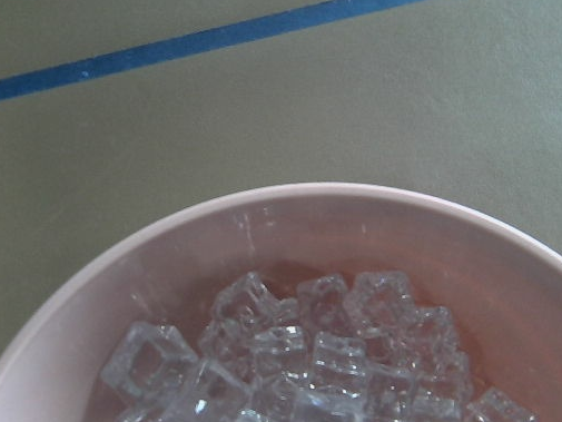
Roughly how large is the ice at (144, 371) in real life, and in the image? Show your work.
Real size: about 3.2 cm
Edge pixels: (125, 401), (174, 327)
Size in pixels = sqrt((174 - 125)^2 + (401 - 327)^2) = 89 px
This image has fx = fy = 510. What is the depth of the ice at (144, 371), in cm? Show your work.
Distance from the camera = focal length * real size / size in pixels = 510 * 3.2 / 89 = 18.3 cm
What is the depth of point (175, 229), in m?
0.138
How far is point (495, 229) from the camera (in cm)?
13.2
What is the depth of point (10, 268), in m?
0.239
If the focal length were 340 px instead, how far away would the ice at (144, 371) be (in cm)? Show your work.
Distance from the camera = focal length * real size / size in pixels = 340 * 3.2 / 89 = 12.2 cm
